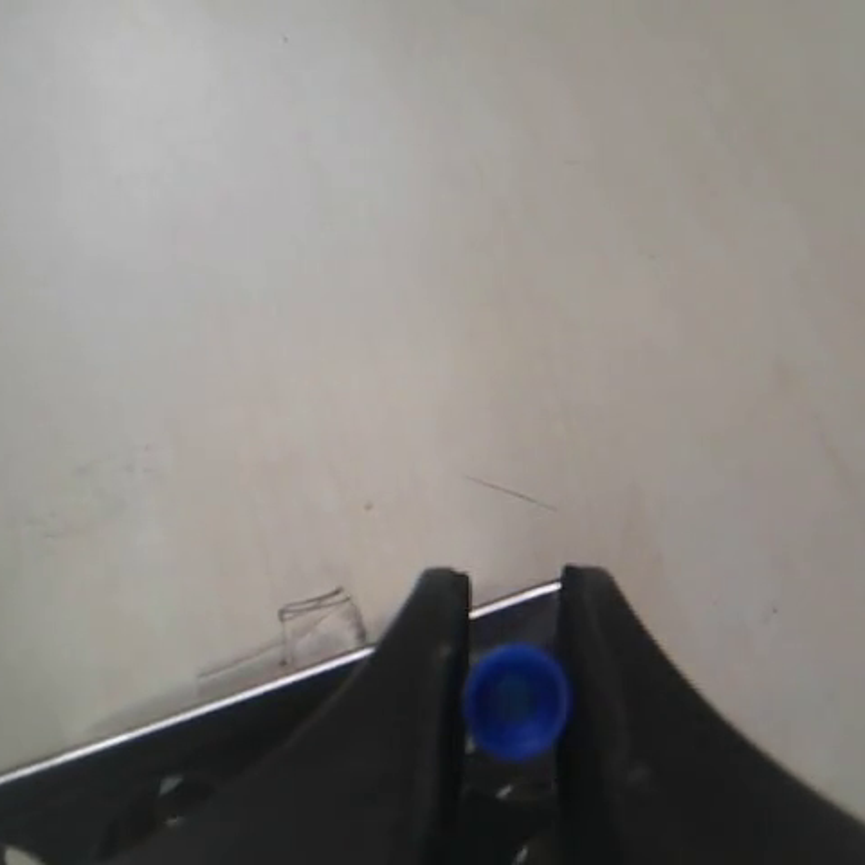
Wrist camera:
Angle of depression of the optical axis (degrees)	76°
